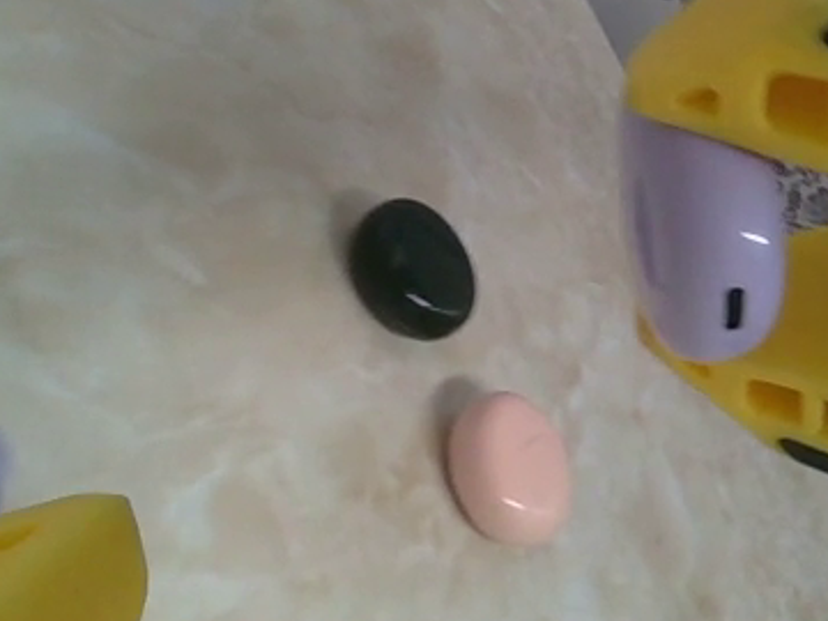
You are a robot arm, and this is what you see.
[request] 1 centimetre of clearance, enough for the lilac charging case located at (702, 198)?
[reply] No
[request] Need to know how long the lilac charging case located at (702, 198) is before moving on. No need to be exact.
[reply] 4 centimetres
